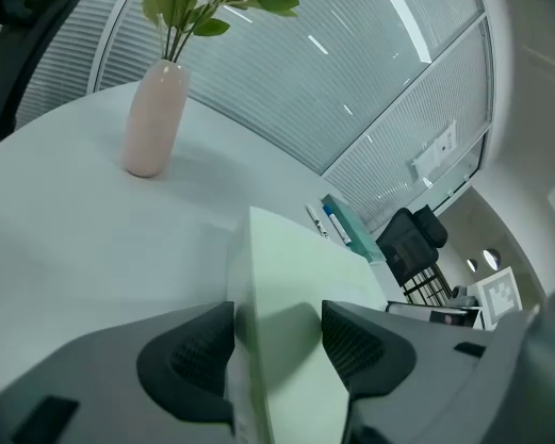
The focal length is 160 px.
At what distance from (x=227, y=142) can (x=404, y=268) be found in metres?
1.438

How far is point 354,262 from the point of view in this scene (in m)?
0.170

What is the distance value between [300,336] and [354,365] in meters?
0.040

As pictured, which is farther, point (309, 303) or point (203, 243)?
point (203, 243)

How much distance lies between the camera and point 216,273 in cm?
15.3

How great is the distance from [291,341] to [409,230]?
135.2cm

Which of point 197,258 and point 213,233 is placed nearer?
point 197,258

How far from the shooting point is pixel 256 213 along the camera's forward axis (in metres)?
0.129

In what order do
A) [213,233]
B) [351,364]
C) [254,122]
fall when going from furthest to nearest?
[254,122] > [213,233] > [351,364]

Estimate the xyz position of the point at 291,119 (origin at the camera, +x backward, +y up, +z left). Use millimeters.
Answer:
(-617, 434, -56)

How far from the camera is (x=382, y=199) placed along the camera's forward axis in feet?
3.963

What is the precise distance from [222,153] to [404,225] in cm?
128.5

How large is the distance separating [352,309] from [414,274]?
57.95 inches

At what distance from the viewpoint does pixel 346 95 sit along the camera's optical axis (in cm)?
56.4

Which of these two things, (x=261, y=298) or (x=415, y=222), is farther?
(x=415, y=222)

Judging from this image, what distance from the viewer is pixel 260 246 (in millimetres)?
114

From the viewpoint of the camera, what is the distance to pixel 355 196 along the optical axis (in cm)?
109.1

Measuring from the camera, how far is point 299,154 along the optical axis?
75.4cm

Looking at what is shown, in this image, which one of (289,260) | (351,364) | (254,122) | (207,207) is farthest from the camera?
(254,122)

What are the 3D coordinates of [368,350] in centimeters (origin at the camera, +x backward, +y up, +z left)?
(-5.5, -5.9, -4.1)

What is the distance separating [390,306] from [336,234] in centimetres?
27.0

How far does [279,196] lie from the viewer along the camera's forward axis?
0.363 meters

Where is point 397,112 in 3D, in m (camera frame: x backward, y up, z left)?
(-0.639, 0.592, -0.636)
